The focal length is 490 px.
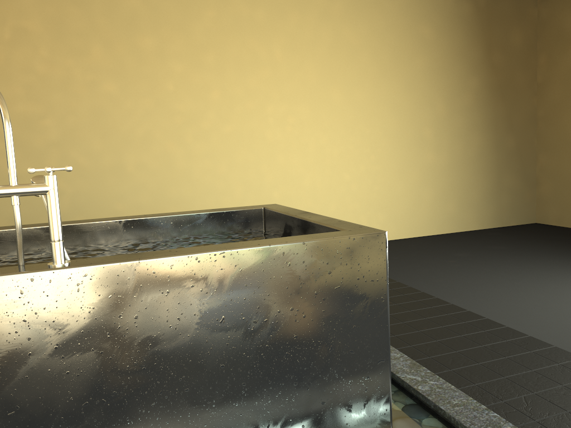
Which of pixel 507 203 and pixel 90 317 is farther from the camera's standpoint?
pixel 507 203

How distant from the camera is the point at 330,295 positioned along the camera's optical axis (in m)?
1.46

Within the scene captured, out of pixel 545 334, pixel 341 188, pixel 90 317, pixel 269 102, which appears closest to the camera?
pixel 90 317

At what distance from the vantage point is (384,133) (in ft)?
17.4

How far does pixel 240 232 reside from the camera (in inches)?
93.0

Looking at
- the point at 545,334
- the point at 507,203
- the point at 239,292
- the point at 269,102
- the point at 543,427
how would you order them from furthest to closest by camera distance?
the point at 507,203, the point at 269,102, the point at 545,334, the point at 543,427, the point at 239,292

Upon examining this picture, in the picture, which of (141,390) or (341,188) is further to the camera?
(341,188)

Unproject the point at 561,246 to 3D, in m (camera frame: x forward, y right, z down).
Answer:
(4.72, 2.63, 0.38)

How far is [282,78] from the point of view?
4855 millimetres

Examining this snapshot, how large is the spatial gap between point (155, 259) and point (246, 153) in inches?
141

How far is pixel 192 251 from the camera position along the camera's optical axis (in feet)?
4.40

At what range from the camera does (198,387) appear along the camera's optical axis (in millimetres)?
1349

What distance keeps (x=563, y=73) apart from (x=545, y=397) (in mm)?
4781

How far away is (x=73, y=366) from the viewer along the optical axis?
123 centimetres

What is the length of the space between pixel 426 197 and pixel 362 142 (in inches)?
40.0

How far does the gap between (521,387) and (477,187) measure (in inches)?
160

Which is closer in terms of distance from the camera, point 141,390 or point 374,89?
point 141,390

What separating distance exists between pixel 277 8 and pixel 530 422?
4.15 metres

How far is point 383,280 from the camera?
4.99 ft

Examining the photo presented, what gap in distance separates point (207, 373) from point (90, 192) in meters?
3.40

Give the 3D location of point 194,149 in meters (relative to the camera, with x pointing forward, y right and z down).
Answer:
(4.63, -0.85, -0.54)

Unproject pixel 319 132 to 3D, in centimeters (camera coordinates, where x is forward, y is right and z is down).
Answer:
(504, 34, -76)

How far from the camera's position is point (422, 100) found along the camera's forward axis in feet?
17.8
